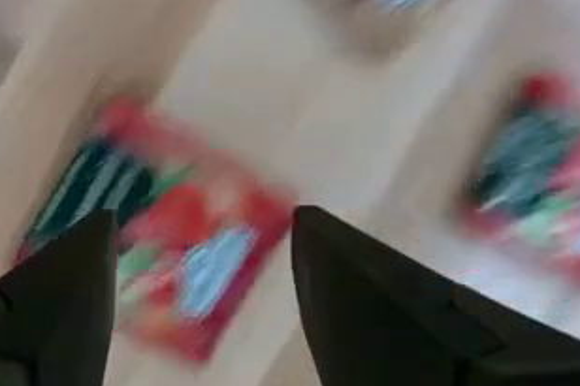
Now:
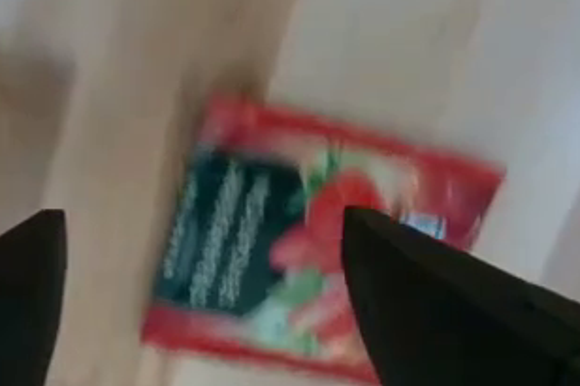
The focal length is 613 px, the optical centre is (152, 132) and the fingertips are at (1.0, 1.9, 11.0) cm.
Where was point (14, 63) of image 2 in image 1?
out of view
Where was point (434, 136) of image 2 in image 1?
[263, 171]
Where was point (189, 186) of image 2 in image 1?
[78, 159]
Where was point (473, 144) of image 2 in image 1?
[290, 183]
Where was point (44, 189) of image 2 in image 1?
out of view
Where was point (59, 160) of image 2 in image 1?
out of view
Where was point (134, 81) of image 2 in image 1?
[60, 71]
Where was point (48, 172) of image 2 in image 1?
out of view
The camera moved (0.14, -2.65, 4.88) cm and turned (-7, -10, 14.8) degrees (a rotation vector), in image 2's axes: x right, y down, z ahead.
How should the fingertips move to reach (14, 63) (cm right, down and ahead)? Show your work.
In image 1: out of view, so can't triangulate
Depth by eye ~ 13.6 cm
Right of the camera = (x - centre x) * depth / focal length = (14 - 152) * 13.6 / 613 = -3.1 cm
Down from the camera = (y - centre y) * depth / focal length = (63 - 132) * 13.6 / 613 = -1.5 cm
Offset = (right, down, depth) - fingertips = (-3.1, -1.5, 13.6) - (1.0, 1.9, 11.0) = (-4.1, -3.4, 2.6) cm
Would closing now pinch that exact spot? no
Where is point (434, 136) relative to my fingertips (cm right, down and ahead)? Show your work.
In image 1: (263, 171)
Lens distortion: small
Corrected for the turn = (263, 171) rotated by (7, 10, -14.8) degrees = (375, 51)
Parallax in y = 51 - 136 = -85 px
Pixels from centre = 51 - 132 = -81 px
Depth = (focal length * move down - pixels from centre * move ahead) / parallax = (613 * (-2.65) - (-81) * 4.88) / (-85) = (-1624.45 - (-395.28)) / (-85) = -1229.17 / (-85) = 14.5 cm
Right of the camera = (x - centre x) * depth / focal length = (434 - 152) * 14.5 / 613 = 6.7 cm
Down from the camera = (y - centre y) * depth / focal length = (136 - 132) * 14.5 / 613 = 0.1 cm
Offset = (right, down, depth) - fingertips = (6.7, 0.1, 14.5) - (1.0, 1.9, 11.0) = (5.7, -1.8, 3.5) cm
Would closing now pinch that exact spot? no
